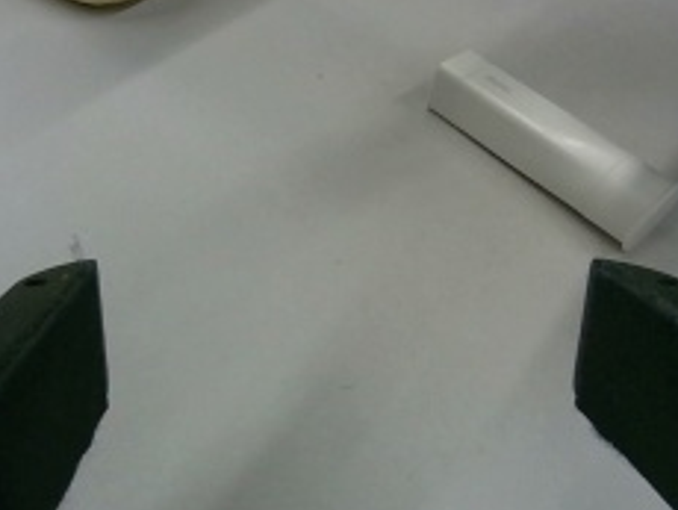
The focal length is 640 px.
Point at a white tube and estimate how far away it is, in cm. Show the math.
Pixel: (614, 190)
Edge pixels: (438, 80), (658, 218)
Span in the image = sqrt((658 - 438)^2 + (218 - 80)^2) = 260 px
True span: about 8.6 cm
Distance = focal length * true span / span in the image = 640 * 8.6 / 260 = 21.2 cm
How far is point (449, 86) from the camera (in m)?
0.230
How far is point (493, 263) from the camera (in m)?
0.202
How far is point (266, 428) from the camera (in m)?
0.160
